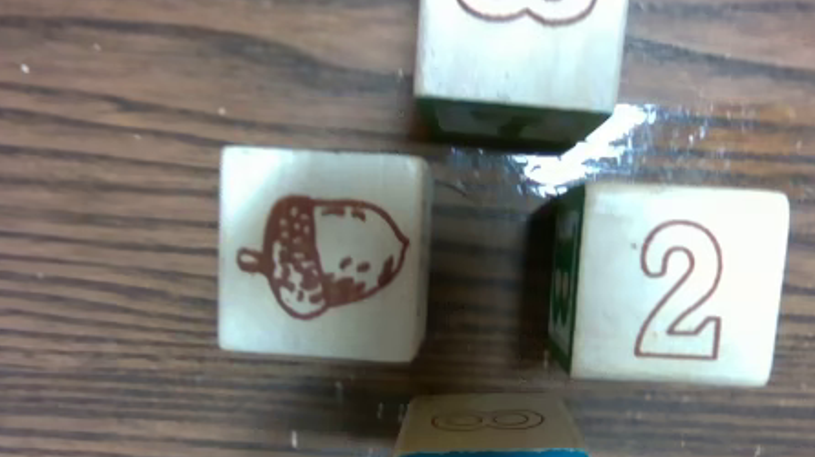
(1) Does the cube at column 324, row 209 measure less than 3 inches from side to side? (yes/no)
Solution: Yes
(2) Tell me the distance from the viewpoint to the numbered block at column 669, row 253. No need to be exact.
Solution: About 3 inches
